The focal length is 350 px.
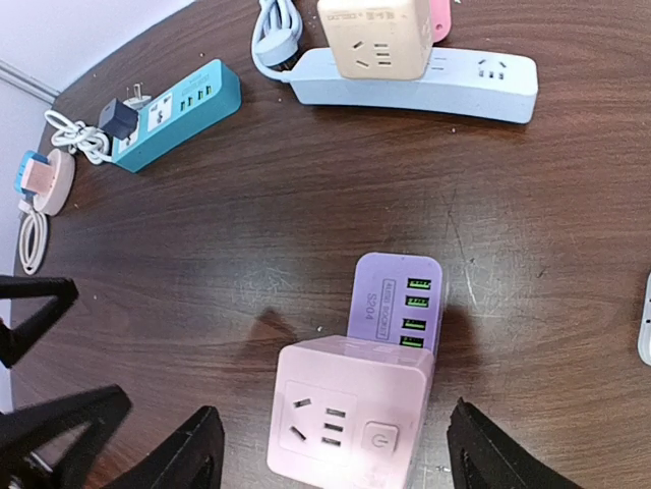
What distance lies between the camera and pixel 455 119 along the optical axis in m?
0.22

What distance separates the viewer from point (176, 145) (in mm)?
319

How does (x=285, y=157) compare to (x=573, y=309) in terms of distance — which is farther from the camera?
(x=285, y=157)

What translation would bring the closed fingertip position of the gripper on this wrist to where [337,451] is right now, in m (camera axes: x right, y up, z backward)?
(0.001, -0.027, -0.025)

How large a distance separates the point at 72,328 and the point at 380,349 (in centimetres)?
40.2

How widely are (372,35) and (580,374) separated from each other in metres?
0.23

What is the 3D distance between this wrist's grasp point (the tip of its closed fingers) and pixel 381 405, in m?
0.03

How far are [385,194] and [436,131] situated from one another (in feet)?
0.19

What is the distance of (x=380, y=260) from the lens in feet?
0.68

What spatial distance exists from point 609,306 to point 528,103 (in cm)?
13.3

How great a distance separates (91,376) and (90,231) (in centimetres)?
17.6

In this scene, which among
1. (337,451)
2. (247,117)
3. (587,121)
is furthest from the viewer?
(247,117)

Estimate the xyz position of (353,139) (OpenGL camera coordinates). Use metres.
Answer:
(0.017, 0.075, -0.245)

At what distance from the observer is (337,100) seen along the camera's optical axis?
0.773 ft

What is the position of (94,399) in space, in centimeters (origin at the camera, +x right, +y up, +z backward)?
(-9.1, -6.0, -10.1)

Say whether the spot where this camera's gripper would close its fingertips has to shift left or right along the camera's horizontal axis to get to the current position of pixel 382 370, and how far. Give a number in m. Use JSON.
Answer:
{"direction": "right", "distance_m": 0.018}

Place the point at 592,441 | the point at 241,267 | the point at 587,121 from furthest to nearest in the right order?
the point at 241,267 → the point at 587,121 → the point at 592,441

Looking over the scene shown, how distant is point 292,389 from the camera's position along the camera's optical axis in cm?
13.0

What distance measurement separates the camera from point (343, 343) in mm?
163

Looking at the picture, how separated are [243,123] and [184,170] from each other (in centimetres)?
7.5

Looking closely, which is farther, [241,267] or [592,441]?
[241,267]

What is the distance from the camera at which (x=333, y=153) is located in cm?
24.9

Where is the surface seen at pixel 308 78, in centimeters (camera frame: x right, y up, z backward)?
(-1.6, 11.6, -22.7)

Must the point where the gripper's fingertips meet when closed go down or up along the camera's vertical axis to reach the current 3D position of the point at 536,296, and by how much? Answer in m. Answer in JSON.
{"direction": "up", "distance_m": 0.022}

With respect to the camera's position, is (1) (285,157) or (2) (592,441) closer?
(2) (592,441)

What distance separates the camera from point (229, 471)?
0.23 metres

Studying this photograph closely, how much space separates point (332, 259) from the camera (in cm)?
23.3
